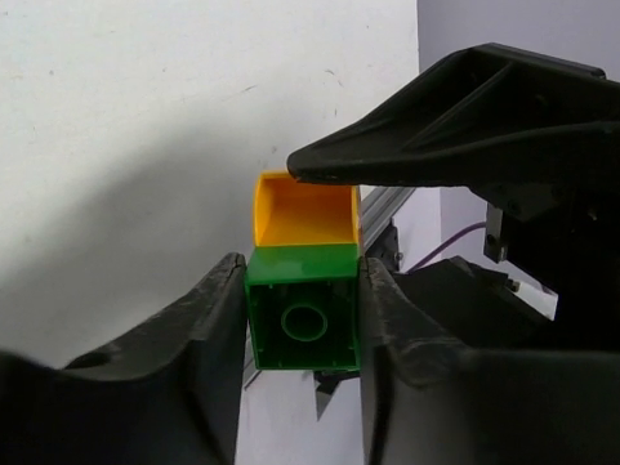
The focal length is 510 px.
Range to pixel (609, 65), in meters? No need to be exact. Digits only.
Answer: 0.57
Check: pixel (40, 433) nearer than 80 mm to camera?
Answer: yes
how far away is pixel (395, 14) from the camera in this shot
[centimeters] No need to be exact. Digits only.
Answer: 53
